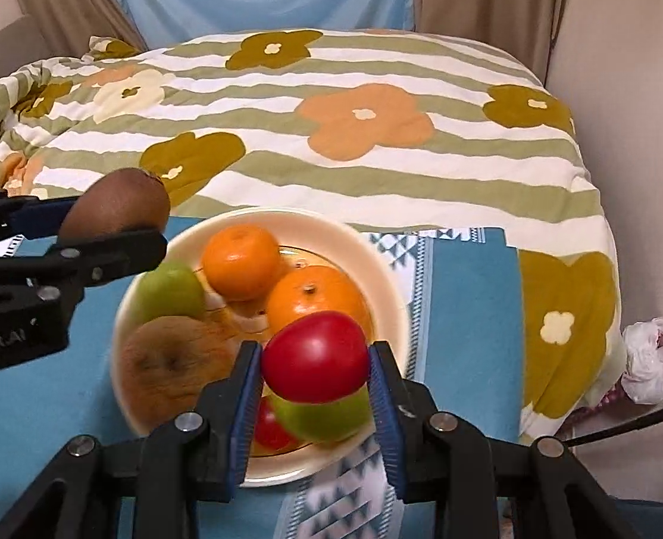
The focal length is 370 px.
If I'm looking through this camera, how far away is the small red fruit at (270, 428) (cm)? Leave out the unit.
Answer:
18.8
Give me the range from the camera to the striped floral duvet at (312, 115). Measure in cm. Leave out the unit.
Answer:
71.4
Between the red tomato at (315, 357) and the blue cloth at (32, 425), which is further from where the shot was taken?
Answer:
blue cloth
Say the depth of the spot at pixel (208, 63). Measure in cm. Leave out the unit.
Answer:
93.6
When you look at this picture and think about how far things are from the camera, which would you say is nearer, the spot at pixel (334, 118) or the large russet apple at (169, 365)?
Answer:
large russet apple at (169, 365)
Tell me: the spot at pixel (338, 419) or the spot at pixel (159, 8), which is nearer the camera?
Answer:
spot at pixel (338, 419)
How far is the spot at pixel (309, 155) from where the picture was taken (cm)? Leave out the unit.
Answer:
65.1
